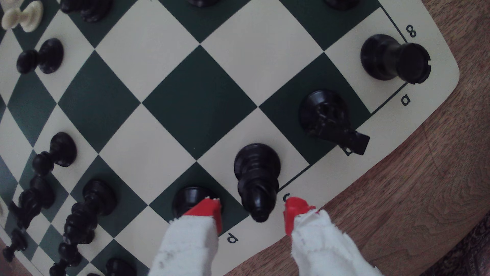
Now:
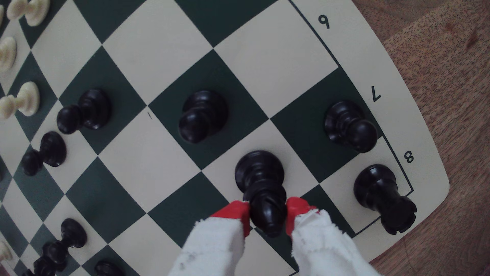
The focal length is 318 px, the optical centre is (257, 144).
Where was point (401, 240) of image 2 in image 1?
[420, 128]
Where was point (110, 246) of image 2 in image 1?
[101, 157]
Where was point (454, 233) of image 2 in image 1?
[474, 131]
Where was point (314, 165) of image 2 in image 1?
[316, 32]
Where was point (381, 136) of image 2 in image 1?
[379, 7]
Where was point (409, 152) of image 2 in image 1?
[410, 27]
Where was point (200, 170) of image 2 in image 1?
[199, 44]
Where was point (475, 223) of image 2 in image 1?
out of view
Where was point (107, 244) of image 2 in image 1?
[99, 154]
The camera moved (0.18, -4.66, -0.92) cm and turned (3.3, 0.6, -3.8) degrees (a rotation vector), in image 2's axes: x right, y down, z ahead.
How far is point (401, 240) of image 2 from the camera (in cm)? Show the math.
In image 1: (420, 128)
Lens distortion: too large to triangulate
Depth ~ 14.9 cm
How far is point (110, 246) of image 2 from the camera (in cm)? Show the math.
In image 1: (101, 157)
Lens distortion: too large to triangulate
Depth ~ 14.6 cm
